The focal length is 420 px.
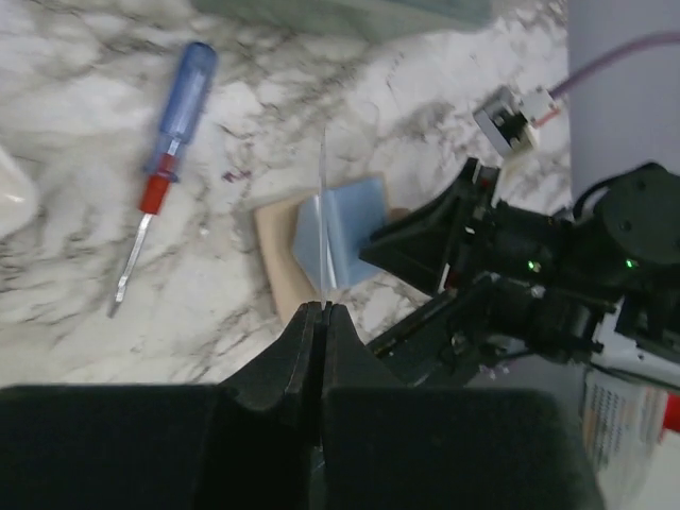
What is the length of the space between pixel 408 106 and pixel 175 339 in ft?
1.038

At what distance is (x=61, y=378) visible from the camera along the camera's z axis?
0.882 ft

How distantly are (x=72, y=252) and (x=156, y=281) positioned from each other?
0.056 metres

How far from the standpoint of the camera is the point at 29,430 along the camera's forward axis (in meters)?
0.031

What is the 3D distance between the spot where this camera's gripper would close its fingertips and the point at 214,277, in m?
0.200

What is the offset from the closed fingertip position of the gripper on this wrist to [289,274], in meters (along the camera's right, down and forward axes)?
(-0.039, -0.007, 0.202)

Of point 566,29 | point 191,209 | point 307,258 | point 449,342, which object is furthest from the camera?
point 566,29

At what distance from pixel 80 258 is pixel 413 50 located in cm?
36.0

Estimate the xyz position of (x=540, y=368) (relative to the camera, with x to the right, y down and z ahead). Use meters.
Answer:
(0.346, 0.190, 0.727)

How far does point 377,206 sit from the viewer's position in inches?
16.23

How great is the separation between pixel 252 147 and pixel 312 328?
0.817 ft

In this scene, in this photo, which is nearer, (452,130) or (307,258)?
(307,258)

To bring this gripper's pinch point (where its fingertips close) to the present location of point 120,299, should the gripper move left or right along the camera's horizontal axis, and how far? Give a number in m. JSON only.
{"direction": "left", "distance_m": 0.146}

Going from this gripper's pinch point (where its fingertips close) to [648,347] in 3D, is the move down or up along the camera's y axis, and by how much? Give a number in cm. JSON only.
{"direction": "down", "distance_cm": 4.6}

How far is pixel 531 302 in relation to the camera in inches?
20.86

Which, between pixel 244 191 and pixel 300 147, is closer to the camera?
pixel 244 191

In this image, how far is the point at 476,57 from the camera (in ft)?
1.612

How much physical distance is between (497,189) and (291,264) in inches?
6.85

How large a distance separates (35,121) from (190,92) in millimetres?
92

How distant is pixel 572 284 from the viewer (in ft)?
1.013

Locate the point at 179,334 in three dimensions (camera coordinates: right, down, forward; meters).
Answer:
(-0.125, 0.056, 0.314)

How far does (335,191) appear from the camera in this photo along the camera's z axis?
0.377 metres

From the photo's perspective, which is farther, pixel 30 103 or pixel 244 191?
pixel 244 191

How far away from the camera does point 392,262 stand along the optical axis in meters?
0.372

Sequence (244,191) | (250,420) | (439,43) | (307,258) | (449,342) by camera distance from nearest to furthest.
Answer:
(250,420)
(244,191)
(307,258)
(439,43)
(449,342)

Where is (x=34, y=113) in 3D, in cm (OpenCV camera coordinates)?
(-18.0, -8.5, 23.9)

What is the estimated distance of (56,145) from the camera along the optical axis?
249 millimetres
